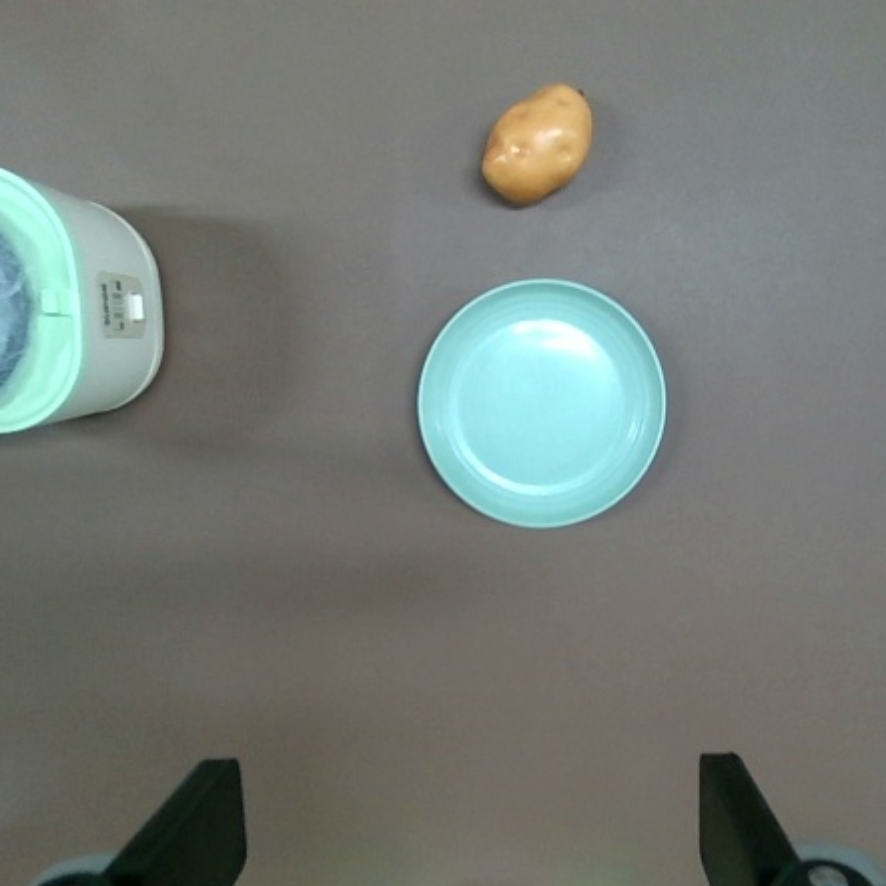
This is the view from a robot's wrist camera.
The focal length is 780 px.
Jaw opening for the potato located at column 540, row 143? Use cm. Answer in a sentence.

The estimated width of the potato located at column 540, row 143 is 9.3 centimetres.

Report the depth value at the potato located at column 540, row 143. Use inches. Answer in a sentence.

The estimated depth of the potato located at column 540, row 143 from the camera is 21.9 inches.

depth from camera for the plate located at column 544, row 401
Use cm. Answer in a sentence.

The z-distance from the camera to the plate located at column 544, row 401 is 63.3 centimetres.

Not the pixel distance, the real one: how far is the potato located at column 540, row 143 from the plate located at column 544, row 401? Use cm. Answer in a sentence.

The real-world distance between the potato located at column 540, row 143 and the plate located at column 544, row 401 is approximately 19.5 centimetres.

